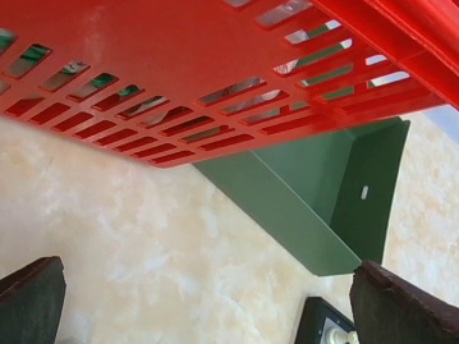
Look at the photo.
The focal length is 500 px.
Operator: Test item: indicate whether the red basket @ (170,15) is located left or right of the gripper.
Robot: left
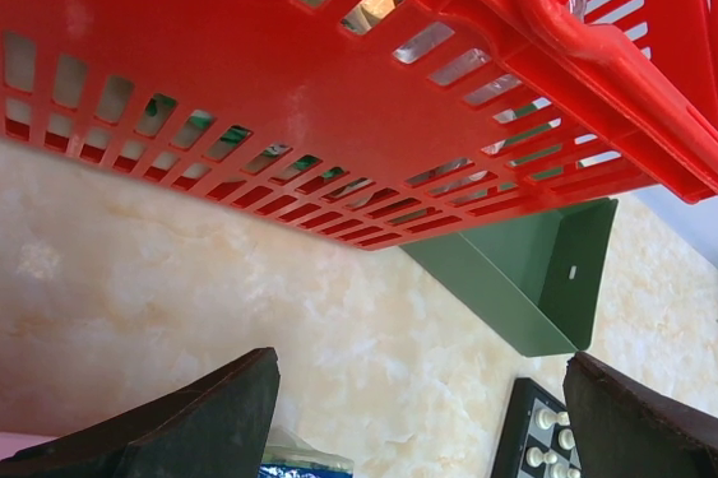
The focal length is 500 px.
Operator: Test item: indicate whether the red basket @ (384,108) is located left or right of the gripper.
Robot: left
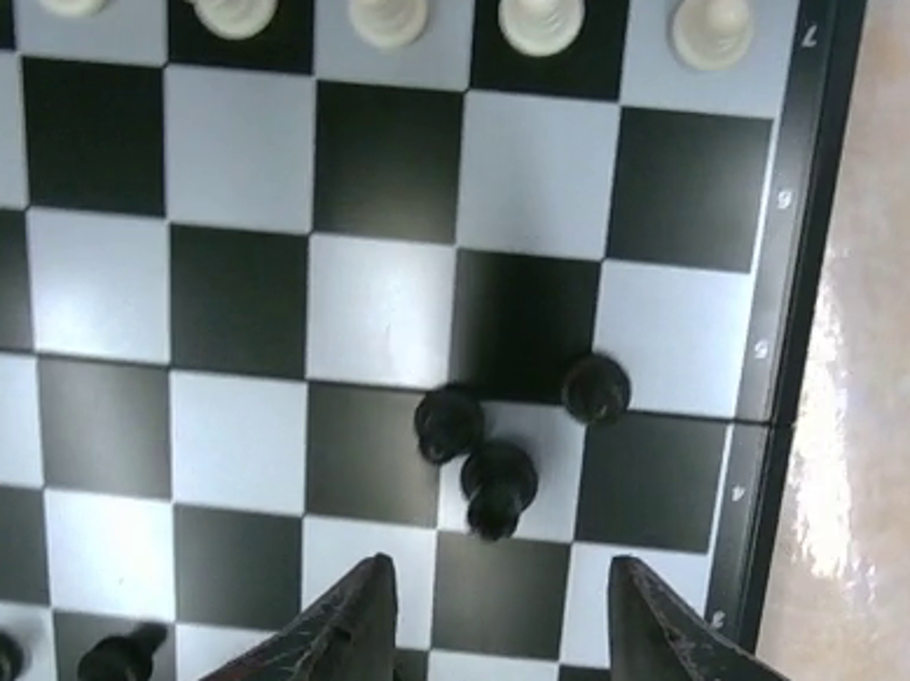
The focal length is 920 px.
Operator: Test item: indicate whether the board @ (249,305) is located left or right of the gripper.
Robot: left
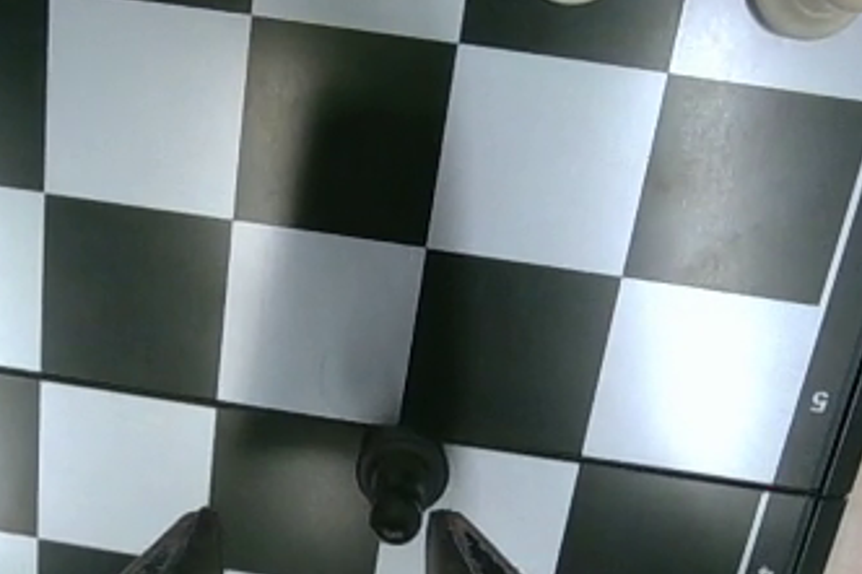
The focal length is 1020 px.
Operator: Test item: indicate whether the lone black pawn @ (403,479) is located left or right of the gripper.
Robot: right
